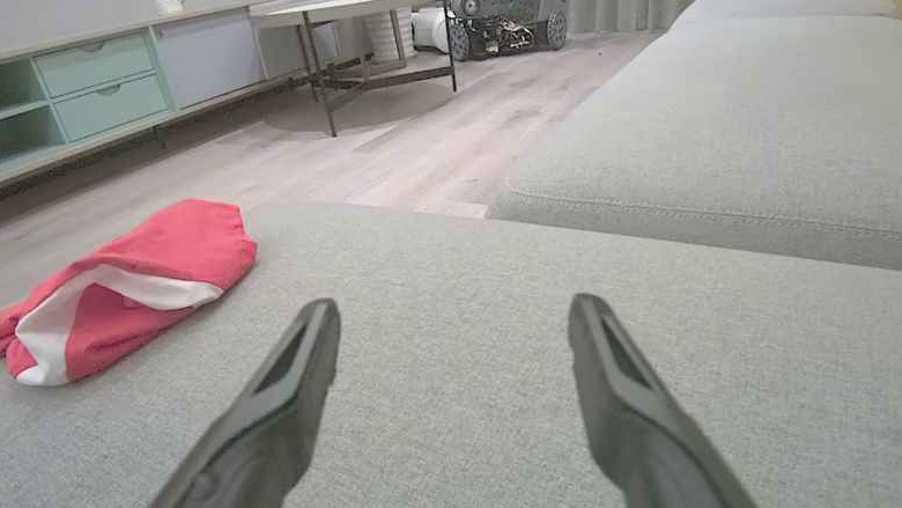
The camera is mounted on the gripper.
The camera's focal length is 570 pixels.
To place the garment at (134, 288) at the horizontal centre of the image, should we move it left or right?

right

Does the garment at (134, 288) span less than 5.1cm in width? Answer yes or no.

no

